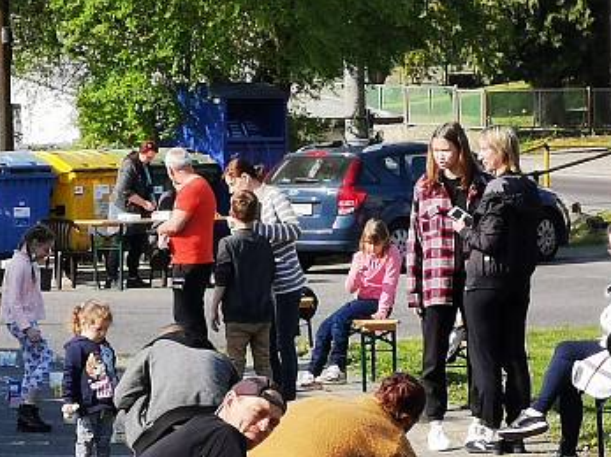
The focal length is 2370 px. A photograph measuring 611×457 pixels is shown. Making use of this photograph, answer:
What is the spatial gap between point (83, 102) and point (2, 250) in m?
6.41

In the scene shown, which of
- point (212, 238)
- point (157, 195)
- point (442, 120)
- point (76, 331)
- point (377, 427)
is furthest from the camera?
point (442, 120)

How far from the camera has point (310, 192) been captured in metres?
32.8

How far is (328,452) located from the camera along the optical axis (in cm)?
999

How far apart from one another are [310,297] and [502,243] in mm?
5553

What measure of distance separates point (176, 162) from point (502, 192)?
4.42 metres

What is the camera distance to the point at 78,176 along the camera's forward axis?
3294 centimetres

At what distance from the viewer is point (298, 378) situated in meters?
20.3

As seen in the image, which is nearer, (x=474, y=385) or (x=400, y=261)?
(x=474, y=385)

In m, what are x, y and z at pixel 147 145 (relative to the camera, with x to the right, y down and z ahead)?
(-2.19, -1.16, 32.79)

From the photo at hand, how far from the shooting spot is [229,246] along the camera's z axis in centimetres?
1693

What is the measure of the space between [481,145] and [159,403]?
15.1 ft

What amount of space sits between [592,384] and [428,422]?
4275 millimetres

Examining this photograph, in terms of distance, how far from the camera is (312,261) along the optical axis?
33187 mm

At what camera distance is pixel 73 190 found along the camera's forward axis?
3286cm

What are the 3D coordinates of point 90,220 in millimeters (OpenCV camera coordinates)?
(-2971, -111, 32755)

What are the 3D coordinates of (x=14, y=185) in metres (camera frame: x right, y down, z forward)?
(-3.96, -0.59, 32.28)

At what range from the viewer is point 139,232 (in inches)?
1218

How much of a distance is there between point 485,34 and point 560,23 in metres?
4.38

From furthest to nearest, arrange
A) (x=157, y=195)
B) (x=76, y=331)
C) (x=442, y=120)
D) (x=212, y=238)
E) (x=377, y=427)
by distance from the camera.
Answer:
(x=442, y=120), (x=157, y=195), (x=212, y=238), (x=76, y=331), (x=377, y=427)

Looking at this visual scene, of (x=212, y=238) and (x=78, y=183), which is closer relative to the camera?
(x=212, y=238)

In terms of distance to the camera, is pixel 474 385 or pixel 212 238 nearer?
pixel 474 385

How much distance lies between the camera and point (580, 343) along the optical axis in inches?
587
